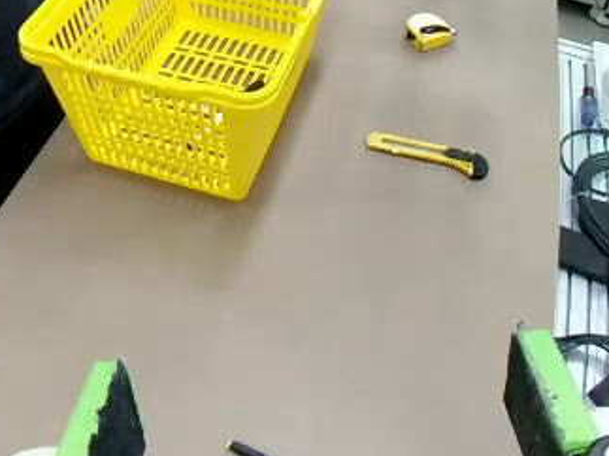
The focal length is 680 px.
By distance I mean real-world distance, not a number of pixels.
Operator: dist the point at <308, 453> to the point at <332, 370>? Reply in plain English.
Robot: ~8.4 centimetres
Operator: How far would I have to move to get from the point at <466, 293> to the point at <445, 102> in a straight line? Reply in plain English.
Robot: Best guess: 28.0 centimetres.
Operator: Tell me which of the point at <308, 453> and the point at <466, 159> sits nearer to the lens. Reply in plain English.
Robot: The point at <308, 453> is closer to the camera.
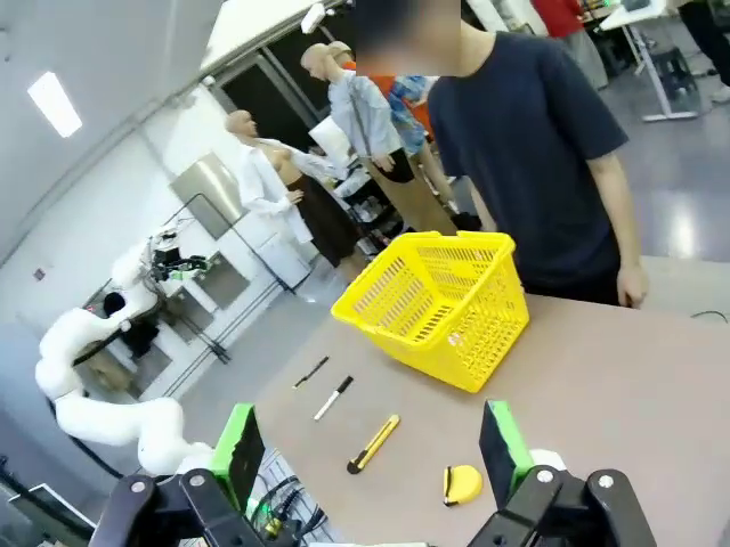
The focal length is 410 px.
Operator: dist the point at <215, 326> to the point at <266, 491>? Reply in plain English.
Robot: ~339.6 centimetres
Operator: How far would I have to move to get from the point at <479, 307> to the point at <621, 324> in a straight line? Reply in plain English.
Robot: Best guess: 25.2 centimetres.
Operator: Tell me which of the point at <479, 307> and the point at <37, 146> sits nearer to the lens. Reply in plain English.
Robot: The point at <479, 307> is closer to the camera.
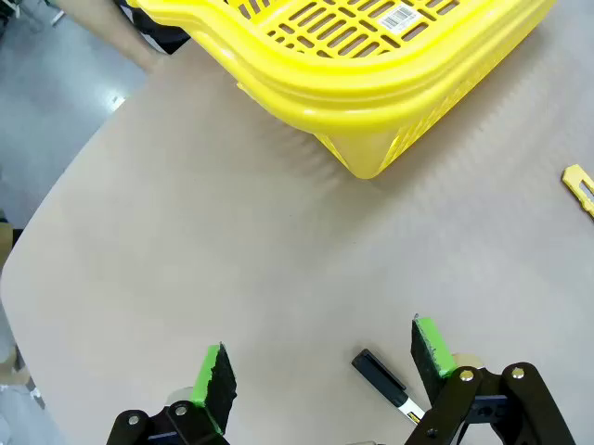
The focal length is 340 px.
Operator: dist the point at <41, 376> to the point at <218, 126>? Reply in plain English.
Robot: ~36.1 centimetres
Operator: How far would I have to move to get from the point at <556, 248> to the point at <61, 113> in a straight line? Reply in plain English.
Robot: Best guess: 219.2 centimetres.
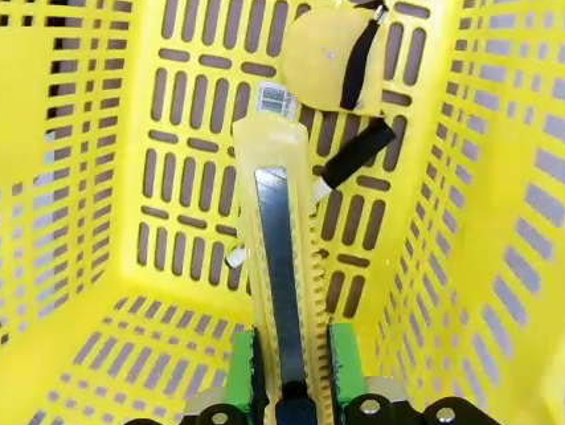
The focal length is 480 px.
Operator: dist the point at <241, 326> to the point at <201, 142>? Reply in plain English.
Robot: ~12.6 centimetres
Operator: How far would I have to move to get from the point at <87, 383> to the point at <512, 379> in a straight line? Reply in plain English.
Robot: Best guess: 22.4 centimetres.
